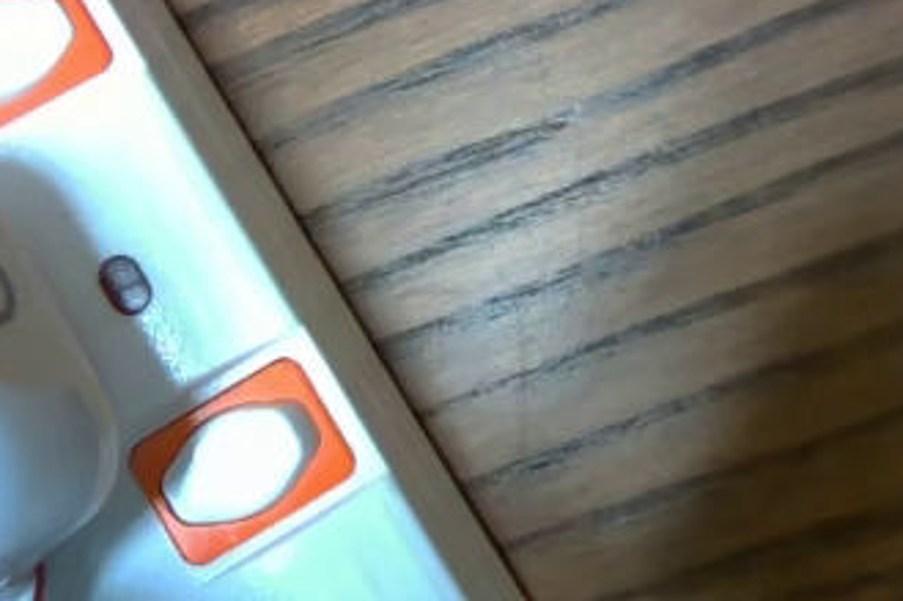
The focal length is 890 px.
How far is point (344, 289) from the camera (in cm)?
11.9
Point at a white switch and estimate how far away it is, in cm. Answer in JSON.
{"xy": [248, 454], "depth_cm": 9.8}
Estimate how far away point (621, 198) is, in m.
0.111
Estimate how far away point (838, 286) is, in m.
0.107
